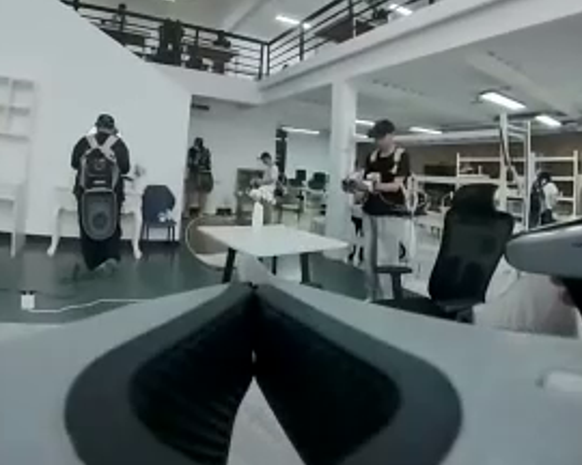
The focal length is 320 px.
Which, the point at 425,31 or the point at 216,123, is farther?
the point at 216,123

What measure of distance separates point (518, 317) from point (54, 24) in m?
4.966

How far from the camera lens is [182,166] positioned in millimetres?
4164

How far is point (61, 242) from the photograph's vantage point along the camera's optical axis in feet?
11.781

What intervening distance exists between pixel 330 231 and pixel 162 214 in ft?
7.152

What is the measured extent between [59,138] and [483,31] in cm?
470.1

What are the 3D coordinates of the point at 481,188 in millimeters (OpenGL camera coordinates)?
(1068, 194, -1731)

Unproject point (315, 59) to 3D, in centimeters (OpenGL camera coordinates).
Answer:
(41.6, 250.0, -430.9)

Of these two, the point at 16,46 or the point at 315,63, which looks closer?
the point at 16,46

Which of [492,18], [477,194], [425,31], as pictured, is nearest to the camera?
[477,194]

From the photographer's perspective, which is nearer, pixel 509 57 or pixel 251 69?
pixel 509 57

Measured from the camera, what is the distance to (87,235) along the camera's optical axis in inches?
112.81

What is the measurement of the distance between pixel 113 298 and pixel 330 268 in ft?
8.807

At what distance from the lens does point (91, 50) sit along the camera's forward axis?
122.58 inches

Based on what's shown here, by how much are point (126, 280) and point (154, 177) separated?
1.559 m

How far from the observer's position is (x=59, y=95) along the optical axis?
3.049 m

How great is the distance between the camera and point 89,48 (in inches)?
121.66

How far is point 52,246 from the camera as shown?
3179 millimetres

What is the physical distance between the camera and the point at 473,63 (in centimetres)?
324.4

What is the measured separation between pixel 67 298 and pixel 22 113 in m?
2.305

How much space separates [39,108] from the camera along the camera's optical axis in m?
2.964

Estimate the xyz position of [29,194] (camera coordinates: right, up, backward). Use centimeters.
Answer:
(-305.9, 25.2, -317.6)

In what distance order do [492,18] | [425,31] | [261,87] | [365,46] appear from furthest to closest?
1. [261,87]
2. [365,46]
3. [425,31]
4. [492,18]
